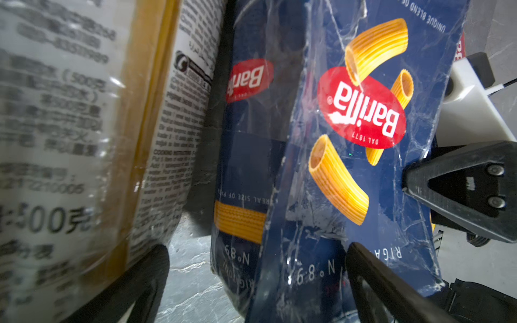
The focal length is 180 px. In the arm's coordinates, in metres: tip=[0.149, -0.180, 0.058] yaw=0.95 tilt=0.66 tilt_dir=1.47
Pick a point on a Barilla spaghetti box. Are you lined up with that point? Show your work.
Barilla spaghetti box: at (369, 84)
Spot straight below the gripper: (258, 256)
Offset right in the image: about 0.057 m
Offset up in the image: about 0.084 m
Image right, in the arm's axes = (cos(yaw), sin(yaw)) = (cos(0.95), sin(0.95)) = (0.582, 0.813)
Image up, in the arm's axes = (-sin(yaw), cos(yaw)) = (-0.813, 0.582)
Move = offset right * image right + offset up * image up = 0.057 * (0.582, 0.813) + 0.084 * (-0.813, 0.582) = (-0.035, 0.095) m
Goal = tip + move = (0.149, -0.180) + (-0.035, 0.095) = (0.114, -0.085) m
Distance to move = sqrt((-0.035)^2 + 0.095^2) = 0.101 m
Lined up (within 0.02 m)? 0.101 >= 0.02, so no
